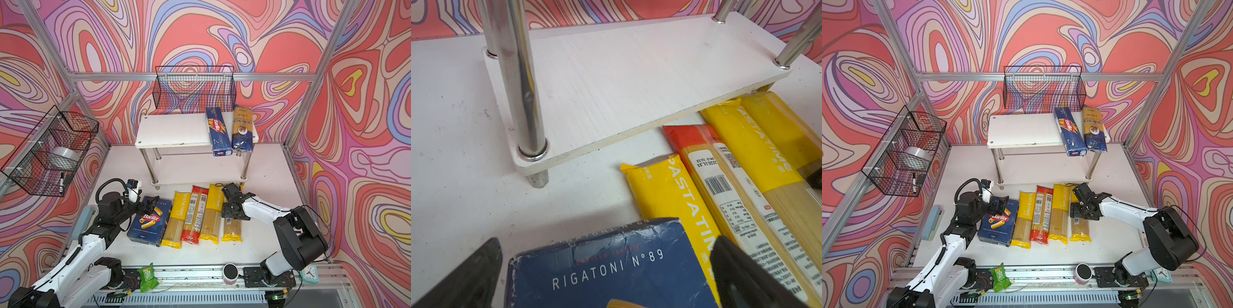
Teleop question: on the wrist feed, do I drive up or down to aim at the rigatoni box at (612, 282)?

The gripper should go down.

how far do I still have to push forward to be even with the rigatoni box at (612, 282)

The rigatoni box at (612, 282): 2.9 centimeters.

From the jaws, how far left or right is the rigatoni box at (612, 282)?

0.6 centimeters right.

